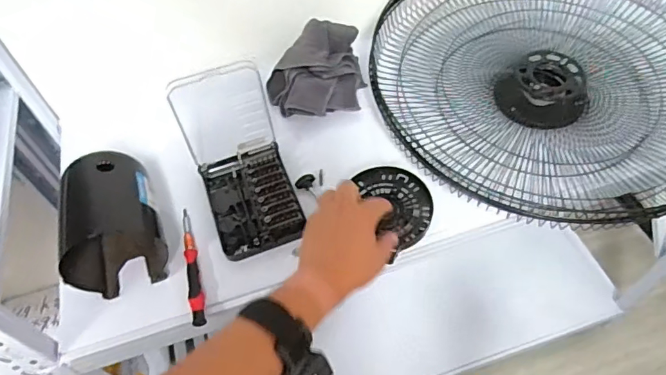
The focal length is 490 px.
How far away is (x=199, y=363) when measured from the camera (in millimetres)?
336

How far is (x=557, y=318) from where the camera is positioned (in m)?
1.300

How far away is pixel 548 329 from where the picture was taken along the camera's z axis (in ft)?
4.282

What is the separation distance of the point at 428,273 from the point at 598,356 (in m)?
0.492

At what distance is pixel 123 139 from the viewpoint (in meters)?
0.738

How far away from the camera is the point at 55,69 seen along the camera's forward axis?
2.368ft

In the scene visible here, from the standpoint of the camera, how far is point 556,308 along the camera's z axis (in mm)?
1297

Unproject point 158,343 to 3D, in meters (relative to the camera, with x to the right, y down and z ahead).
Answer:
(-0.197, 0.176, 0.549)

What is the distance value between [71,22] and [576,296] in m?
1.283

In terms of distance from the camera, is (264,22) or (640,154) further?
(264,22)

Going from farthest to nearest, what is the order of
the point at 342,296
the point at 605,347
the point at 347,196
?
the point at 605,347
the point at 347,196
the point at 342,296

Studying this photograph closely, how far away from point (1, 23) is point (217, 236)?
1.348 feet

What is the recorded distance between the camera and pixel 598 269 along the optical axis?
1299mm

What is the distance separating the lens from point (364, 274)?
470mm

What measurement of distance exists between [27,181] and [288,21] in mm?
533

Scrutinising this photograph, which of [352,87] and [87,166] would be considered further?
[352,87]

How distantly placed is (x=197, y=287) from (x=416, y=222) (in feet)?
0.894

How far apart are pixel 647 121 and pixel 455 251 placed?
70.5cm

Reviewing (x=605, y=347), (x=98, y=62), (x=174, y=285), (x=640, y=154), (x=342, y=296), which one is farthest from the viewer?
(x=605, y=347)

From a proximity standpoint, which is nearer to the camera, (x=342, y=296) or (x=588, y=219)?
(x=342, y=296)

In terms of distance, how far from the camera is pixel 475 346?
4.354 ft

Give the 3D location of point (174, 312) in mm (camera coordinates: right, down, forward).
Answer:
(-181, 142, 553)

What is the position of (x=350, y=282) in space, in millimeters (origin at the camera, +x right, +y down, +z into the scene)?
(16, 89, 455)
